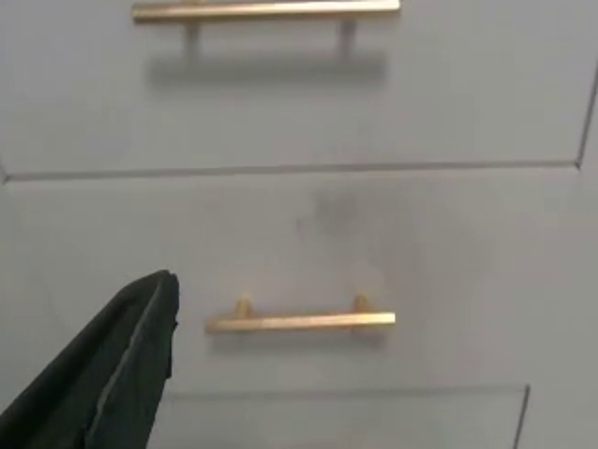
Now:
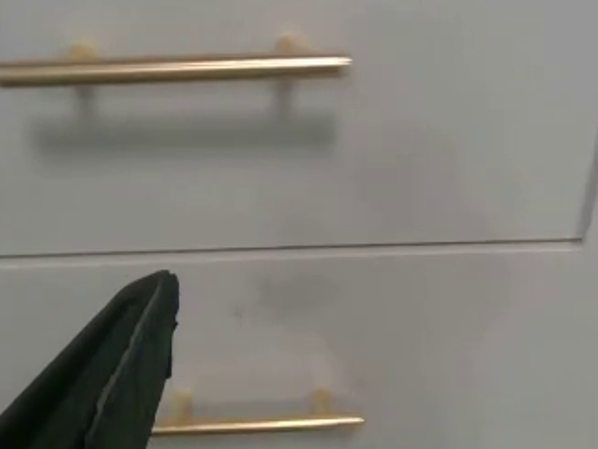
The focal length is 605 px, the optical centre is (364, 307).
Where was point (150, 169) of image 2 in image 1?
[237, 97]
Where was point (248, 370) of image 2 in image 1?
[300, 279]
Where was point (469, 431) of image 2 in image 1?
[484, 341]
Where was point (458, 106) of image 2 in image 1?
[482, 46]
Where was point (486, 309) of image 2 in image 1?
[500, 225]
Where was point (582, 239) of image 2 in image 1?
[579, 162]
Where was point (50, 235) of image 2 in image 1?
[152, 153]
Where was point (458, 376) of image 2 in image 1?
[476, 287]
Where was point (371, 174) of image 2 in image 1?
[411, 104]
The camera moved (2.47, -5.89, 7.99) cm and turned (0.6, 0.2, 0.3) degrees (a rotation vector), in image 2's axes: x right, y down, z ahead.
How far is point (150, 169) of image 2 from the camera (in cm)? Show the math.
Same point in image 1: (237, 97)
Lens distortion: small
Corrected for the turn = (237, 97) rotated by (-0.6, -0.2, -0.3) degrees = (234, 105)
Parallax in x = 234 - 150 = 84 px
Pixels from centre = 234 - 364 = -130 px
Depth = (focal length × move right - pixels from centre × move ahead) / parallax = (605 × 2.47 - (-130) × 7.99) / 84 = (1494.35 - (-1038.7)) / 84 = 2533.05 / 84 = 30.2 cm
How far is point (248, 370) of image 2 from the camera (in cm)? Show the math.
Same point in image 1: (300, 279)
Lens distortion: small
Corrected for the turn = (300, 279) rotated by (-0.6, -0.2, -0.3) degrees = (298, 286)
Parallax in y = 286 - 370 = -84 px
Pixels from centre = 286 - 307 = -21 px
Depth = (focal length × move down - pixels from centre × move ahead) / parallax = (605 × (-5.89) - (-21) × 7.99) / (-84) = (-3563.45 - (-167.79)) / (-84) = -3395.66 / (-84) = 40.4 cm
